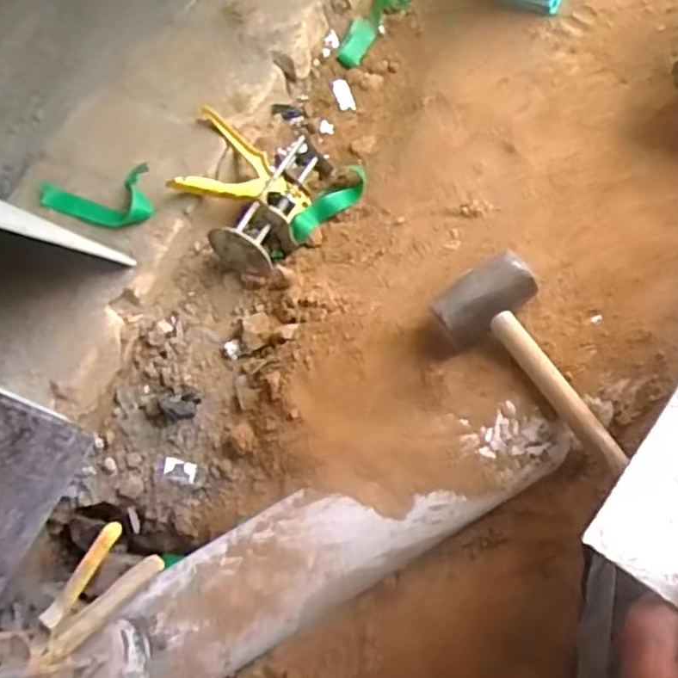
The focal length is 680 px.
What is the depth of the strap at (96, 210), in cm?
80.0
